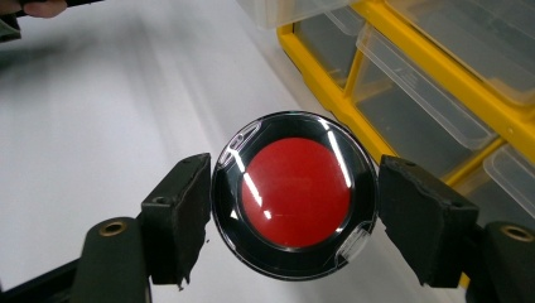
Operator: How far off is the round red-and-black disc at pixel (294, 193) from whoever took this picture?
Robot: ~8.5 centimeters.
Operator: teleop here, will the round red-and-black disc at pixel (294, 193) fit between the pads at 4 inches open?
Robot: Yes.
